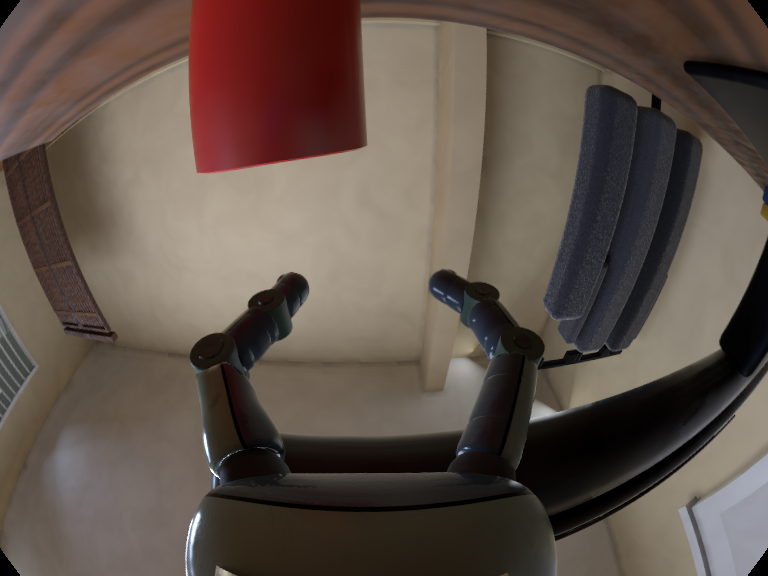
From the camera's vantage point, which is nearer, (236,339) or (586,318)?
(236,339)

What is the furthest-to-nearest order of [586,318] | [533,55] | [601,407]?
[533,55]
[586,318]
[601,407]

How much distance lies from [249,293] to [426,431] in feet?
6.238

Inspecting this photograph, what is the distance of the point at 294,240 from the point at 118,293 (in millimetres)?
2434

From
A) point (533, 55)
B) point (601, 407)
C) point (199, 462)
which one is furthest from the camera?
point (199, 462)

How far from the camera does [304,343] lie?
8.455ft

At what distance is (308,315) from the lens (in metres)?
2.386

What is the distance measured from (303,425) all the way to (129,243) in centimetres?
239.4

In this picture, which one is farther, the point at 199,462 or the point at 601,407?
the point at 199,462

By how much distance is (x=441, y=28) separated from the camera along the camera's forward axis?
1.119 meters

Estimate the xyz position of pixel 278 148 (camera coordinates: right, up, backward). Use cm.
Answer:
(-3.3, 4.3, -7.5)

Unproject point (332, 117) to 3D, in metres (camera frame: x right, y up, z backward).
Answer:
(-0.017, 0.056, -0.079)

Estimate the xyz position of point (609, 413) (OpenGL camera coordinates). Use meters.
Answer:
(0.132, -0.073, -0.114)

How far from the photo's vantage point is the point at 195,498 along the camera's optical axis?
1.392 meters

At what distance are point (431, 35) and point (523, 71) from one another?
0.659 metres

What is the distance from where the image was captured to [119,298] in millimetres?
2225

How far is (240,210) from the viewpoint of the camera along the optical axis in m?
1.830

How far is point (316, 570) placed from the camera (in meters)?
0.017

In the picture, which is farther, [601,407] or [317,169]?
[317,169]

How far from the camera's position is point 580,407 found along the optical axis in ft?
0.430

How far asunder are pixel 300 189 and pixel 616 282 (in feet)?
6.298

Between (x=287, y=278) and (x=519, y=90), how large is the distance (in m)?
2.087

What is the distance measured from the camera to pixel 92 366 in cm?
226.6
